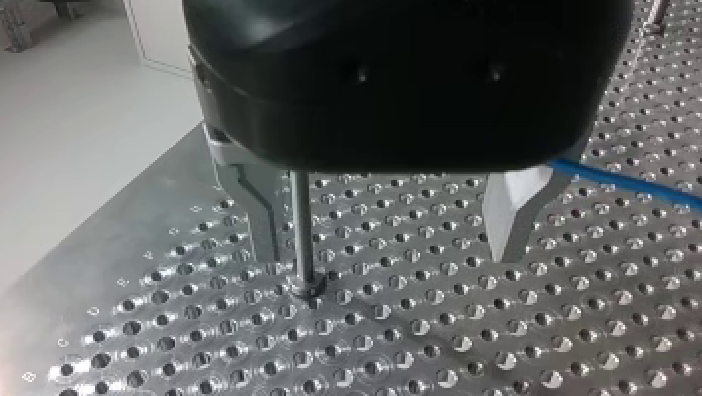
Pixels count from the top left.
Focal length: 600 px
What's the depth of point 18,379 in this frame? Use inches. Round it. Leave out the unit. 10
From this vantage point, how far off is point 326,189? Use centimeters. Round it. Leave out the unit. 35
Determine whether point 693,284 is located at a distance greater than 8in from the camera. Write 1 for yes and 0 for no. 1
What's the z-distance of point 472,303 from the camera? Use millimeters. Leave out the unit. 293
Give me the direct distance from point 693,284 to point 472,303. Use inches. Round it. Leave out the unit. 4
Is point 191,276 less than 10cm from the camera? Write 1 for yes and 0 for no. 0
